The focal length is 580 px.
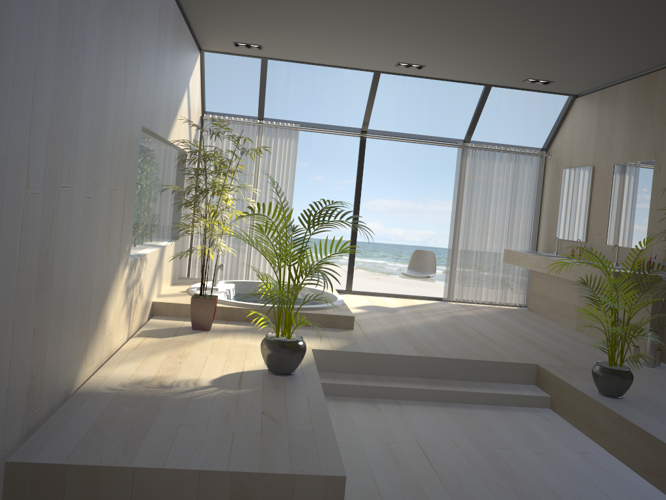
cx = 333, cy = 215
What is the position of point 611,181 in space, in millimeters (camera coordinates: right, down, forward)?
(2993, -366, 6183)

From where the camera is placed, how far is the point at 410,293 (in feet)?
58.4

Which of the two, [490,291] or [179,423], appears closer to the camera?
[179,423]

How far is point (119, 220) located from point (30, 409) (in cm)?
147

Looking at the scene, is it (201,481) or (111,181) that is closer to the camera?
(201,481)

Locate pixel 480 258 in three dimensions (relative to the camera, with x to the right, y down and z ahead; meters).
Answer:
(1.94, 0.57, 7.54)

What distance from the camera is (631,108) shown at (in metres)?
5.96

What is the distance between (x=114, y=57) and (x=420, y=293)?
15.4 meters

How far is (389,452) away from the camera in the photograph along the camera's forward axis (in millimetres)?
3304

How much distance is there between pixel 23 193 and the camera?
225cm

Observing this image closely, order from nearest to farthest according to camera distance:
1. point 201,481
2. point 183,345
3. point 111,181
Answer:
point 201,481 < point 111,181 < point 183,345

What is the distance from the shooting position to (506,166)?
7596 mm

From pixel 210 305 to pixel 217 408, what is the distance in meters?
1.74

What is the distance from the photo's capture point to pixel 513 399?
4.35 meters

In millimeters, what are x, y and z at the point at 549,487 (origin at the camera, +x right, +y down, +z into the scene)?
(1148, 1442, 3057)

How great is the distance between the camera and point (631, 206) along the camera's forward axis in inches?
229

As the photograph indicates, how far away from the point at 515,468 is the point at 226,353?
202 cm

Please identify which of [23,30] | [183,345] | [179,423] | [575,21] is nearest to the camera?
[23,30]

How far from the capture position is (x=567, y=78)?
6328mm

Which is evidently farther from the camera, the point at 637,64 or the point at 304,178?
the point at 304,178

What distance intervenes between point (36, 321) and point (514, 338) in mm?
4429

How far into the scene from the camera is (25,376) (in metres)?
2.43

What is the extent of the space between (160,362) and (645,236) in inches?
180
